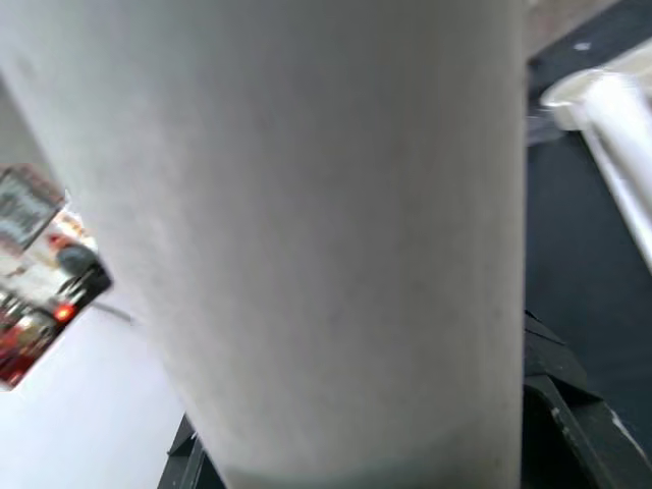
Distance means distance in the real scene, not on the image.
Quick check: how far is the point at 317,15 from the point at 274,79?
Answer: 0.8 centimetres
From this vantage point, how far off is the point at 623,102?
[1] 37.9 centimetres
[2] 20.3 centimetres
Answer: [1] 37.9 centimetres
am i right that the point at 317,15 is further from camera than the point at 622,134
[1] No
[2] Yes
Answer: [1] No
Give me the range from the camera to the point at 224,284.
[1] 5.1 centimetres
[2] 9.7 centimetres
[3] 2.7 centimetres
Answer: [1] 5.1 centimetres
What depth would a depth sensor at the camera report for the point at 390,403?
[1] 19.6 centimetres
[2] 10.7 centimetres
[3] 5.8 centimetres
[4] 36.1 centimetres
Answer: [3] 5.8 centimetres
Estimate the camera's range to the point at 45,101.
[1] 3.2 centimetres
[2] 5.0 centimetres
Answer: [2] 5.0 centimetres
